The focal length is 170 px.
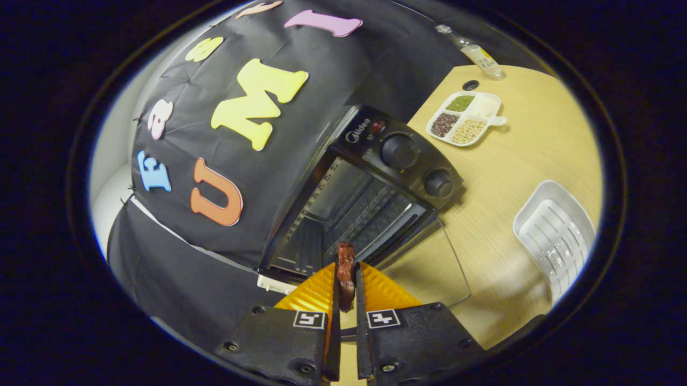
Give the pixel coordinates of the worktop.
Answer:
(516, 172)

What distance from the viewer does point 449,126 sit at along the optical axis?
28.2 centimetres

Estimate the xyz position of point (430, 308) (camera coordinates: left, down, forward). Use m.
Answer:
(-0.040, 0.064, 0.059)

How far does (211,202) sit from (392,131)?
33.19 inches

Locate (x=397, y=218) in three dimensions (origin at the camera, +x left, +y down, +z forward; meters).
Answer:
(-0.074, 0.040, 0.248)

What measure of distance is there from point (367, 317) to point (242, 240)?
0.90 meters

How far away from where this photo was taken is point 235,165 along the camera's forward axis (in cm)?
56.8

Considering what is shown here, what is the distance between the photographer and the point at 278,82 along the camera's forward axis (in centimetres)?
43.3

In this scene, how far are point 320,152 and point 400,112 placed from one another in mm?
497

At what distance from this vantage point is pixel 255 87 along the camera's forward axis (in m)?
0.43

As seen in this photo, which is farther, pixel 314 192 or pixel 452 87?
pixel 452 87

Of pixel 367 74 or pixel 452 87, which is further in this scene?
pixel 367 74

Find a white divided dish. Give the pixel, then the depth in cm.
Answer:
(467, 117), 23.9 cm

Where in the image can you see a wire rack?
(365,208)

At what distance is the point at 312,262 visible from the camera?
311 millimetres

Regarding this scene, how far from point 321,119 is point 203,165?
562 mm

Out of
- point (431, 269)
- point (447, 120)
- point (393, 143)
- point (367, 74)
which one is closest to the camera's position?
point (393, 143)

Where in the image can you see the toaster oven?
(370,187)

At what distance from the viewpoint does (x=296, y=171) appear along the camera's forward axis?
0.60 metres

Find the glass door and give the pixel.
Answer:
(424,263)

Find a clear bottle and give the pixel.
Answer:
(477, 52)

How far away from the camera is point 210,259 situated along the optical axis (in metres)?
0.73

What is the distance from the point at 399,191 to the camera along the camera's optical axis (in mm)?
190
